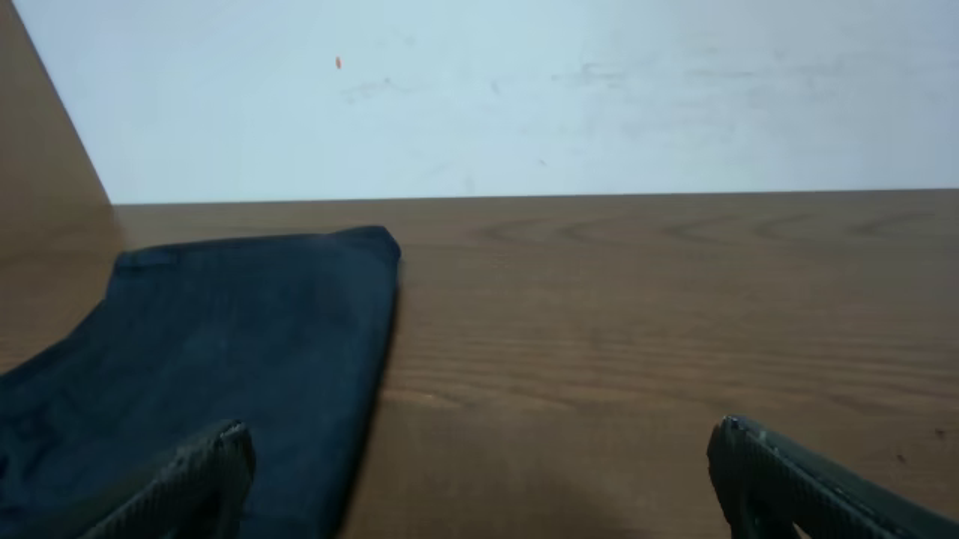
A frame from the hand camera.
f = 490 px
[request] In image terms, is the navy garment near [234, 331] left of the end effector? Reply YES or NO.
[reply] YES
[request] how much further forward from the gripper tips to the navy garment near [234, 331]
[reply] The navy garment near [234, 331] is 21.7 cm ahead.
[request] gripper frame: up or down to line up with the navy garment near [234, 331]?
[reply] Shift down.
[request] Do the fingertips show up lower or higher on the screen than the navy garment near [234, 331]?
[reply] The fingertips are lower in the image.
